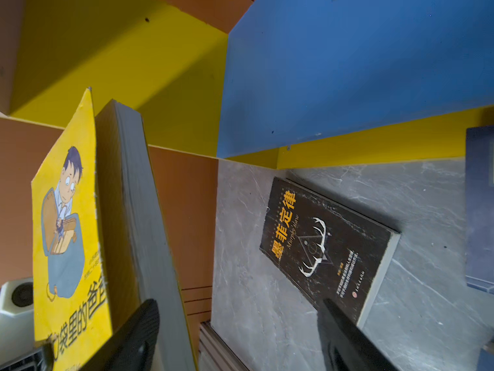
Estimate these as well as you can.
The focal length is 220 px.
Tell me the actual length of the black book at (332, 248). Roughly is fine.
8 inches
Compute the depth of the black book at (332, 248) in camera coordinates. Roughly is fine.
12 inches
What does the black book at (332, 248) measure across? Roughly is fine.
6 inches
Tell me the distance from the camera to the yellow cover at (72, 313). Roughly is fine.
6 inches
